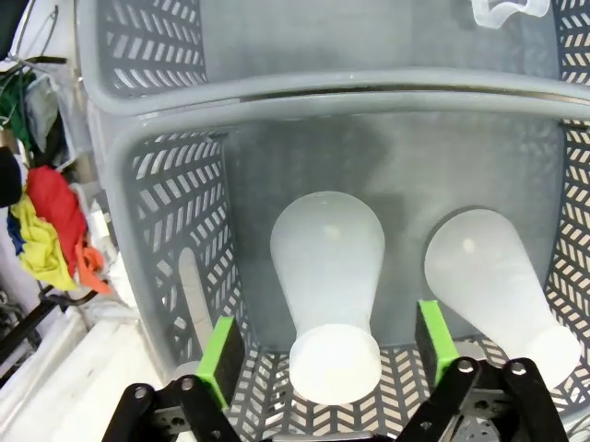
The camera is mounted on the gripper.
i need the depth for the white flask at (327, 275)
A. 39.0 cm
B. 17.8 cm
B
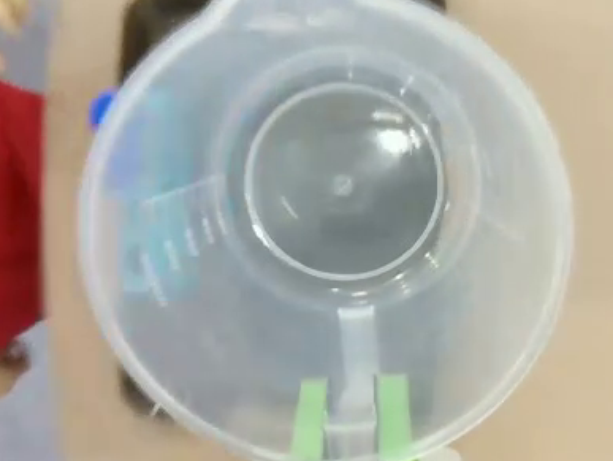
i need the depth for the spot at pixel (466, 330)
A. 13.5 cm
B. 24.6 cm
A
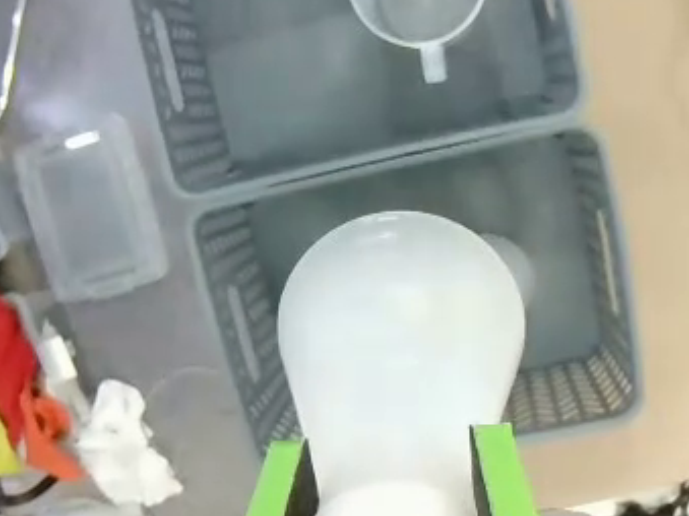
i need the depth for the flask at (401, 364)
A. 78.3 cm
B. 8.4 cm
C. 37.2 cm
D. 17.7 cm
D
